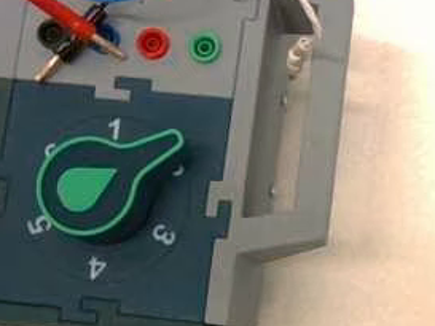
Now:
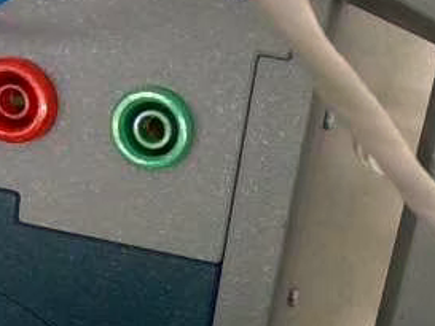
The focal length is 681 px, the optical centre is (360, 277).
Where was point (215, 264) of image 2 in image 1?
[230, 99]
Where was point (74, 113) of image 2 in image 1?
[175, 46]
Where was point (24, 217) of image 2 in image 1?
[153, 89]
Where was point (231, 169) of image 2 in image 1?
[234, 60]
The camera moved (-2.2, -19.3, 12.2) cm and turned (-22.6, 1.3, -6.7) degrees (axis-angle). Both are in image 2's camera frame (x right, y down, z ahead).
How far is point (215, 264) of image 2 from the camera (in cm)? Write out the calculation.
Match in image 1: (230, 99)
Lens distortion: small
Corrected for the turn = (230, 99) rotated by (22.6, -1.3, 6.7) degrees = (228, -262)
Shift in y = -262 - 264 = -526 px
Pixels from centre = -262 - 277 = -539 px
Depth = (focal length * move down - pixels from centre * move ahead) / shift = (681 * (-19.3) - (-539) * 12.2) / (-526) = (-13143.3 - (-6575.8)) / (-526) = -6567.5 / (-526) = 12.5 cm
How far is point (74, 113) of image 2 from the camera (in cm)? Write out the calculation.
Match in image 1: (175, 46)
Lens distortion: small
Corrected for the turn = (175, 46) rotated by (22.6, -1.3, 6.7) degrees = (160, -355)
Shift in y = -355 - 113 = -468 px
Pixels from centre = -355 - 277 = -632 px
Depth = (focal length * move down - pixels from centre * move ahead) / shift = (681 * (-19.3) - (-632) * 12.2) / (-468) = (-13143.3 - (-7710.4)) / (-468) = -5432.9 / (-468) = 11.6 cm
